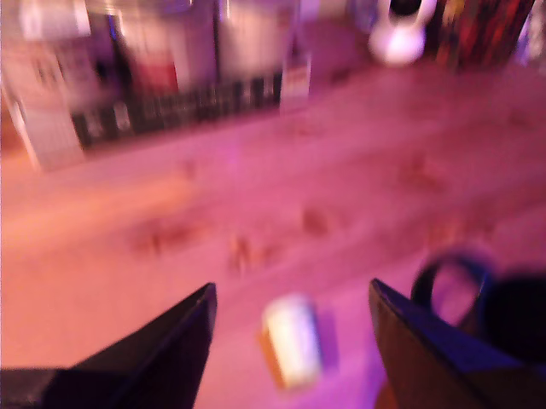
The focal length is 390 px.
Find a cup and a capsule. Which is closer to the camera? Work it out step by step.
Cup: at (516, 319), depth ≈ 19.0 cm
Capsule: at (292, 342), depth ≈ 22.5 cm
Compare the depths: 19.0 < 22.5
Answer: cup
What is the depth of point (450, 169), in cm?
39.3
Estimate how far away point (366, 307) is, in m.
0.276
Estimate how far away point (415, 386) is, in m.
0.095
